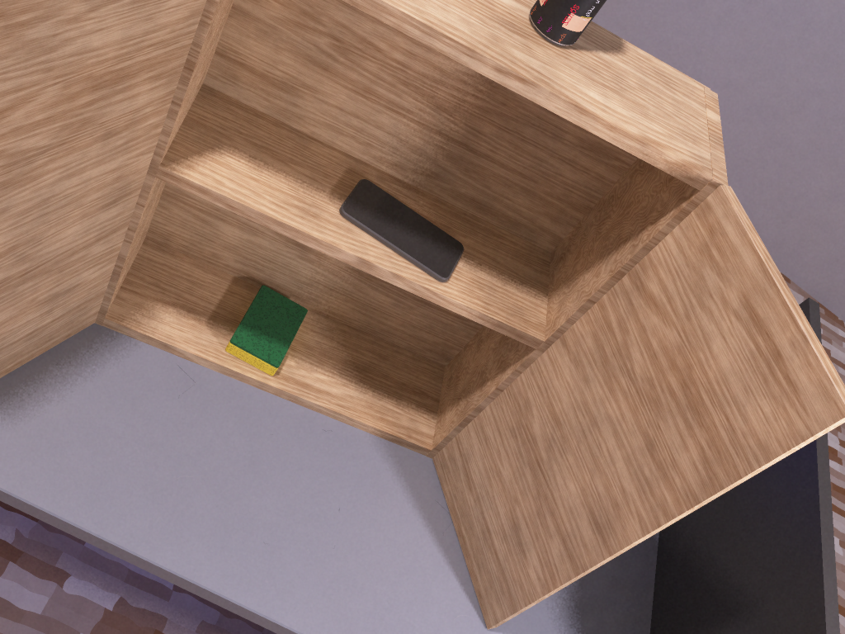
Which of the phone at [402, 229] and the sponge at [266, 330] is at the front, depth-wise? Answer: the phone
How far does the camera sit from the point at [109, 44], in centimetres? Answer: 73.0 cm
Of the two, the point at [261, 385] and the point at [17, 334], which is closest to the camera? Answer: the point at [17, 334]
